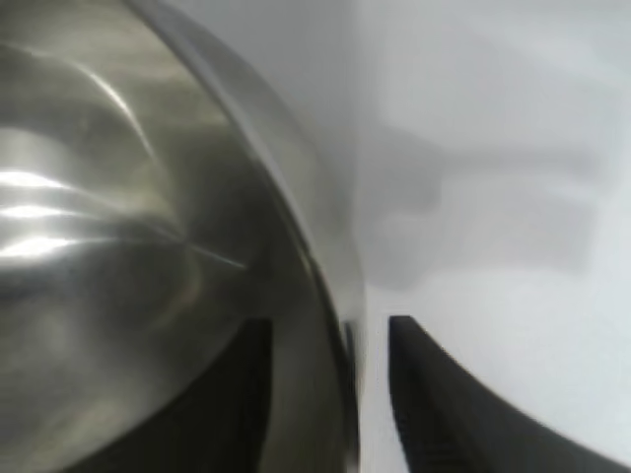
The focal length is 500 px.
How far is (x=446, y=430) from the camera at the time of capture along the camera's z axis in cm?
7.9

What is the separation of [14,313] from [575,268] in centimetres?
18.1

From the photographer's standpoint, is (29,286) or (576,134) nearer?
(576,134)

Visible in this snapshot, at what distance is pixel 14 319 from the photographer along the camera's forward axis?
178 millimetres

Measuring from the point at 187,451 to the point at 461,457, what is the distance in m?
0.037

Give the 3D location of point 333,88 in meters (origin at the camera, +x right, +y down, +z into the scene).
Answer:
(0.004, -0.041, 0.149)

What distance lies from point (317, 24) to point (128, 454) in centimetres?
12.1

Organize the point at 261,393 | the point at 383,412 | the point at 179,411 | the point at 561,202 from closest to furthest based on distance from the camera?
the point at 179,411, the point at 261,393, the point at 561,202, the point at 383,412

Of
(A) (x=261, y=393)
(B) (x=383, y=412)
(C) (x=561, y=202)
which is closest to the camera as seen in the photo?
(A) (x=261, y=393)

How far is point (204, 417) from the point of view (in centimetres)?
7.7

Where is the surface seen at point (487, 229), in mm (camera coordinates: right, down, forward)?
(48, 1, 144)

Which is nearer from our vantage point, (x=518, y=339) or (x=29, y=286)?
(x=518, y=339)

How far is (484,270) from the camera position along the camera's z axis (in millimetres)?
147

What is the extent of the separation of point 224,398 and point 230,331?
0.089m

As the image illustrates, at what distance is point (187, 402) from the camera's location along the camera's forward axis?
8.2 cm

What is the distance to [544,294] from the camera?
14.3 centimetres

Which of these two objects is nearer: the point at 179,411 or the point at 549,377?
the point at 179,411

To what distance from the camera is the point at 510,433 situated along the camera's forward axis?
0.234 ft

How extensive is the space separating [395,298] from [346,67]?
0.071m

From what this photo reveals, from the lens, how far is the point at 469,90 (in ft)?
0.450

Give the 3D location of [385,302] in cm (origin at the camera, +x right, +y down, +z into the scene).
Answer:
(2.1, 2.4, 16.0)

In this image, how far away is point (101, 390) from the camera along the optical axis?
0.591 feet
